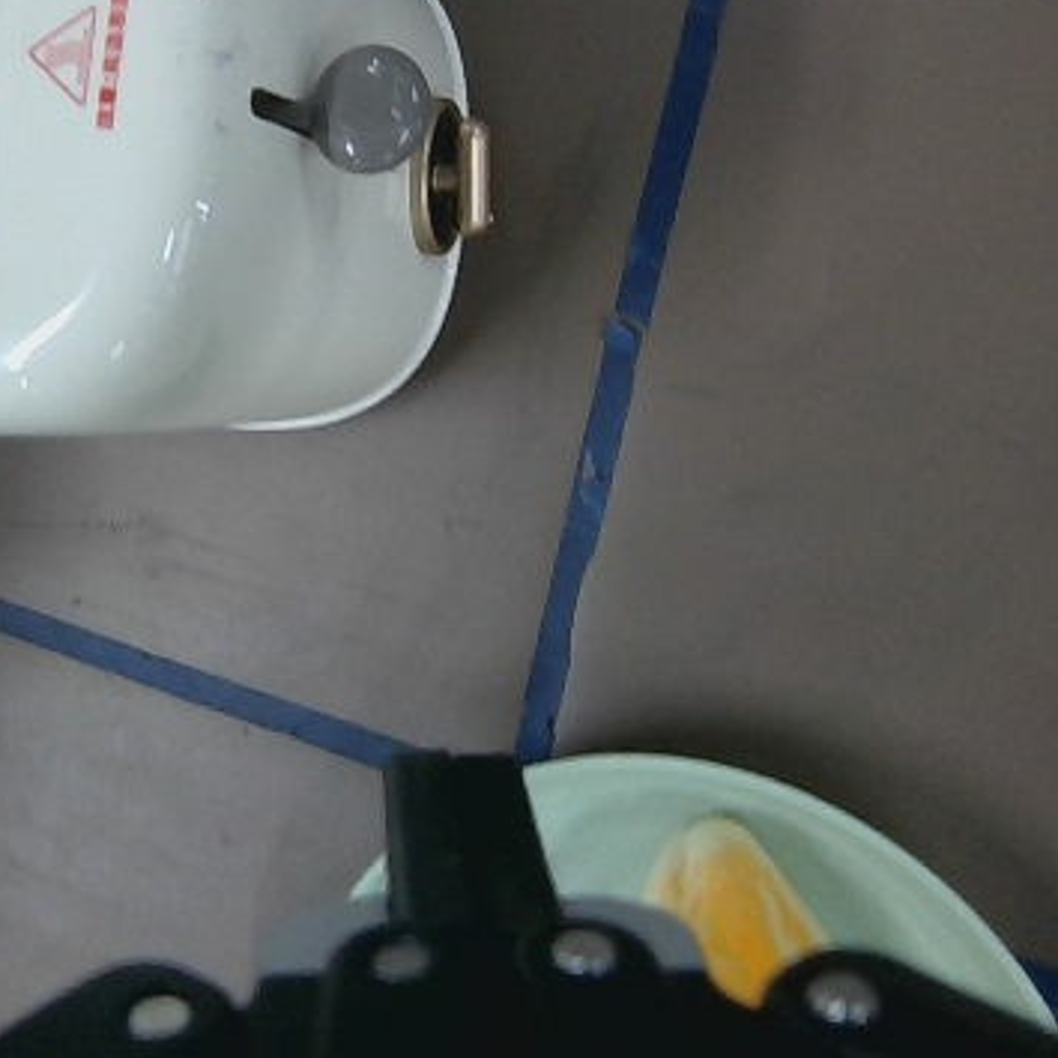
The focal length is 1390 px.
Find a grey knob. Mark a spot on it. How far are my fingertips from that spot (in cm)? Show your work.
Where the fingertips would meet: pixel (452, 841), depth ≈ 16.0 cm
Grey knob: pixel (366, 115), depth ≈ 26.0 cm
Ahead = object depth - fingertip depth = 26.0 - 16.0 = 10.0 cm
Right of the fingertips ≈ -0.9 cm
Down from the fingertips ≈ -10.0 cm
Straight-line distance = √(ahead² + right² + down²) = √(10.0² + (-0.9)² + (-10.0)²) = 14.2 cm
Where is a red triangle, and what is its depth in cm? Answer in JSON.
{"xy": [61, 55], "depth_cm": 24.8}
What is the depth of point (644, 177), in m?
0.375
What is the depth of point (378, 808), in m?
0.396
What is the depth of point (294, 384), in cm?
31.7
